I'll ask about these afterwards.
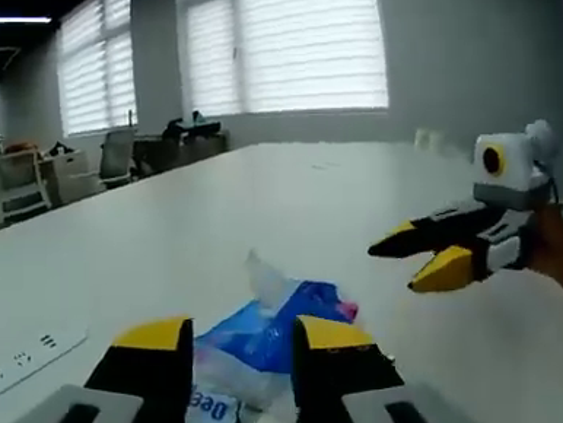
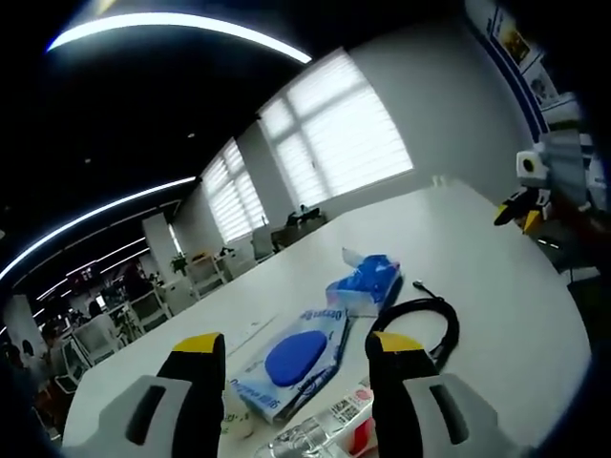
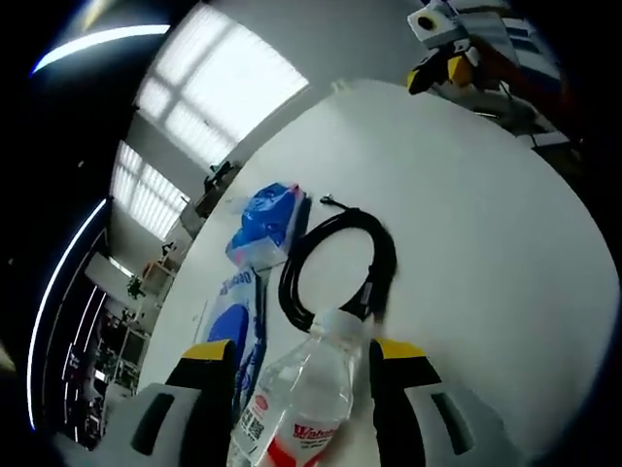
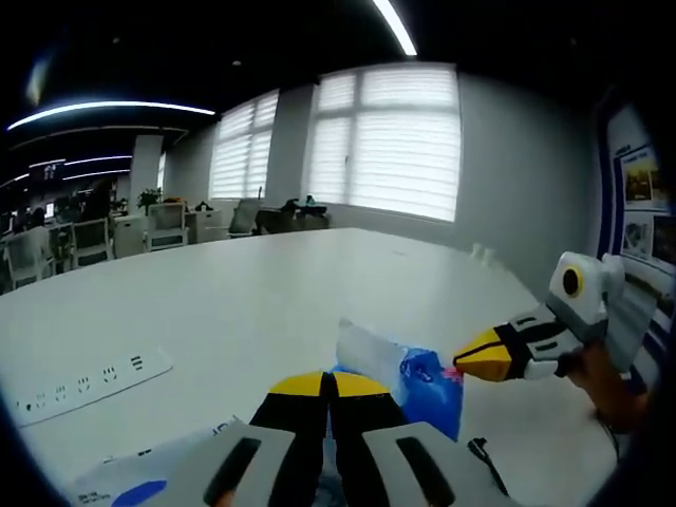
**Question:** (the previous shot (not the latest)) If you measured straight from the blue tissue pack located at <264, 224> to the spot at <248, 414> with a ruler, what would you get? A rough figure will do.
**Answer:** Roughly 0.2 meters.

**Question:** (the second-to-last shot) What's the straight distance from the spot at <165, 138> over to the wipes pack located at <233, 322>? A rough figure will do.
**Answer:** Roughly 3.1 meters.

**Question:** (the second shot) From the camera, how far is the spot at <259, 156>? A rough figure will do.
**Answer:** Roughly 3.1 meters.

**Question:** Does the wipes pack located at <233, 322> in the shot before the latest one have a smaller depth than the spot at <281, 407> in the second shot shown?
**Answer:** No.

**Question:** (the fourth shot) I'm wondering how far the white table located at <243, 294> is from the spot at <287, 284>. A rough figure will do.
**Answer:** Roughly 0.1 meters.

